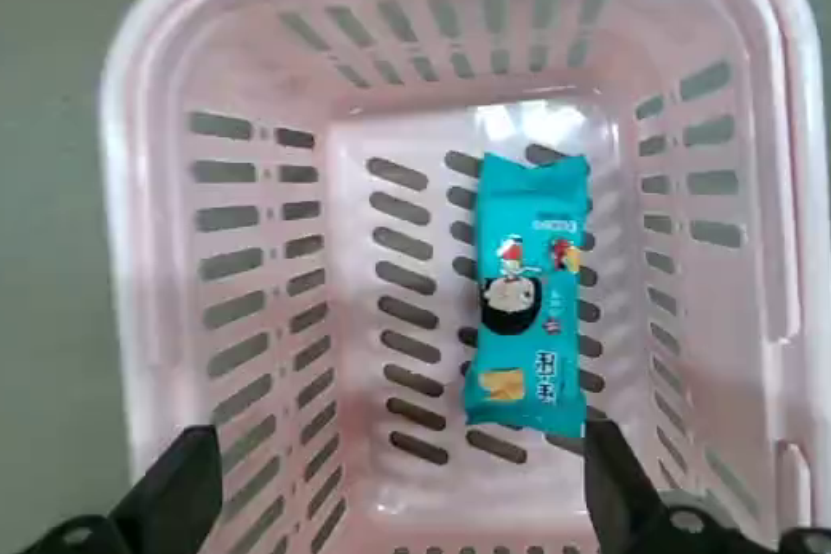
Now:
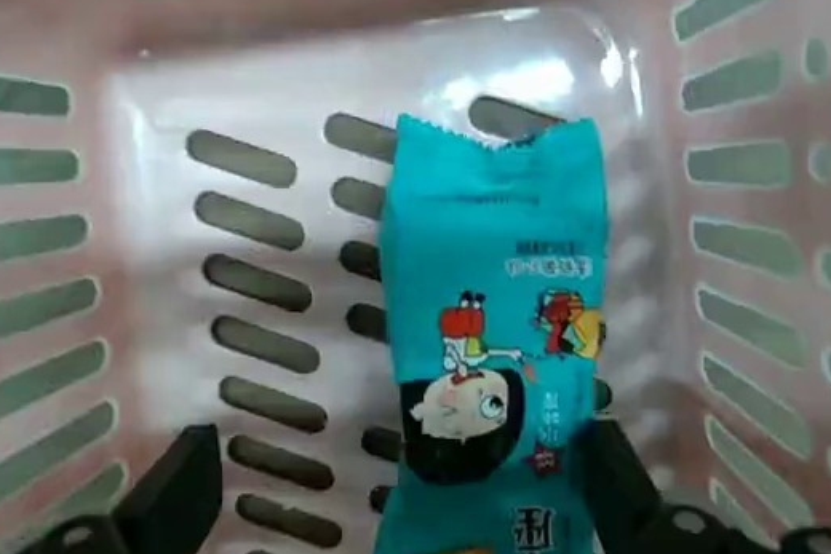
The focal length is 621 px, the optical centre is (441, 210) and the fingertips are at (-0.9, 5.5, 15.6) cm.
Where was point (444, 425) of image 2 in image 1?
[500, 303]
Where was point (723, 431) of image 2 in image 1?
[655, 323]
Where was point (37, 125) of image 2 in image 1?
[299, 153]
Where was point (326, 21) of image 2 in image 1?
[451, 103]
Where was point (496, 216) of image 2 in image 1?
[529, 201]
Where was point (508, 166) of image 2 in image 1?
[536, 178]
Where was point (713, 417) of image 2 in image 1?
[651, 317]
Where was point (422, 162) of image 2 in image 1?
[501, 179]
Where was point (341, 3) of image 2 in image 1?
[459, 94]
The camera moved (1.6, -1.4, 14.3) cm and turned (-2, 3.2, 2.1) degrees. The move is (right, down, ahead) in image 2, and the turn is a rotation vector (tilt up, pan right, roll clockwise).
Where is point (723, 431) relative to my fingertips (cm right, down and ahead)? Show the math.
In image 1: (655, 323)
Lens distortion: small
Without the rotation = (655, 323) rotated by (2, -3.2, -2.1) degrees = (619, 292)
Disparity in y = 292 − 431 = -139 px
Pixels from centre = 292 − 210 = 82 px
Depth = (focal length × move down − pixels from centre × move ahead) / disparity = (621 × (-1.4) − 82 × 14.3) / (-139) = (-869.4 − 1172.6) / (-139) = -2042 / (-139) = 14.7 cm
Right of the camera = (x − centre x) × depth / focal length = (723 − 441) × 14.7 / 621 = 6.7 cm
Down from the camera = (y − centre y) × depth / focal length = (431 − 210) × 14.7 / 621 = 5.2 cm
From the fingertips = (right, down, depth) − fingertips = (6.7, 5.2, 14.7) − (-0.9, 5.5, 15.6) = (7.6, -0.3, -0.9) cm
Between the fingers? no
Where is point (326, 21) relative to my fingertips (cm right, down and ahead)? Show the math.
In image 1: (451, 103)
Lens distortion: small
Without the rotation = (451, 103) rotated by (2, -3.2, -2.1) degrees = (412, 81)
Disparity in x = 412 − 326 = 86 px
Pixels from centre = 412 − 441 = -29 px
Depth = (focal length × move right − pixels from centre × move ahead) / disparity = (621 × 1.6 − (-29) × 14.3) / 86 = (993.6 − (-414.7)) / 86 = 1408.3 / 86 = 16.4 cm
Right of the camera = (x − centre x) × depth / focal length = (326 − 441) × 16.4 / 621 = -3.0 cm
Down from the camera = (y − centre y) × depth / focal length = (21 − 210) × 16.4 / 621 = -5.0 cm
From the fingertips = (right, down, depth) − fingertips = (-3.0, -5.0, 16.4) − (-0.9, 5.5, 15.6) = (-2.1, -10.5, 0.8) cm
Between the fingers? no
